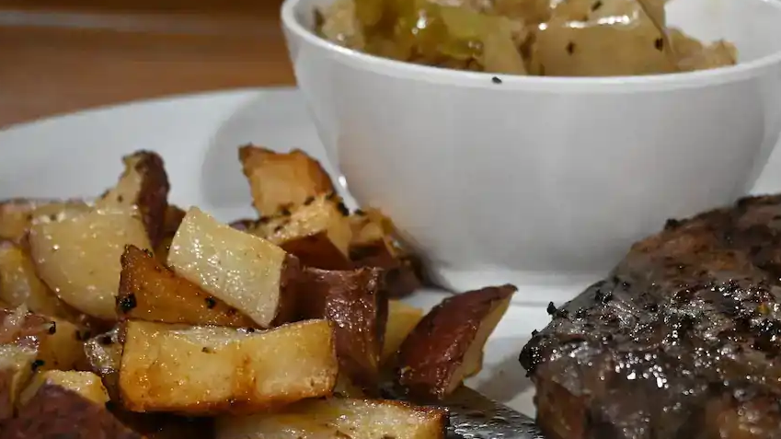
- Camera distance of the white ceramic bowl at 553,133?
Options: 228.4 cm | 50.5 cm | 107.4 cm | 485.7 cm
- 50.5 cm
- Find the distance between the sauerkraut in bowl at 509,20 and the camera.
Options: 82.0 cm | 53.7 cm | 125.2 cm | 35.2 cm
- 53.7 cm
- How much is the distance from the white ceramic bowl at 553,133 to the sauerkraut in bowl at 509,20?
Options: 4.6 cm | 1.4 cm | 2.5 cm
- 4.6 cm
